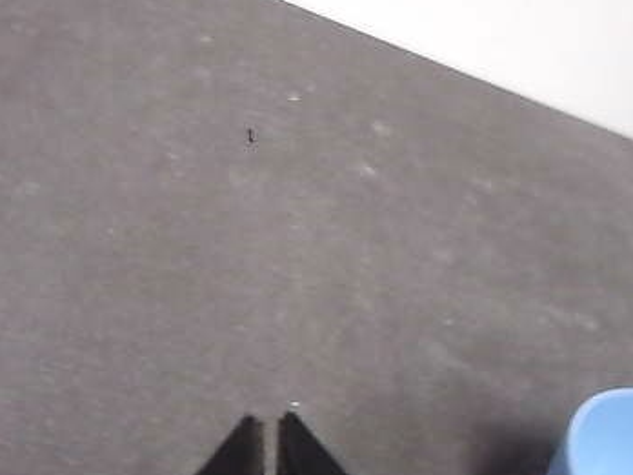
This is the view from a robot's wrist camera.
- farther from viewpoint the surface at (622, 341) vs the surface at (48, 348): The surface at (622, 341)
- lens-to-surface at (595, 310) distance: 47.6 centimeters
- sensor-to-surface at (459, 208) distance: 51.0 centimeters
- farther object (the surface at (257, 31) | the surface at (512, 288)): The surface at (257, 31)
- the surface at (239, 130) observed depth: 47.2 centimeters
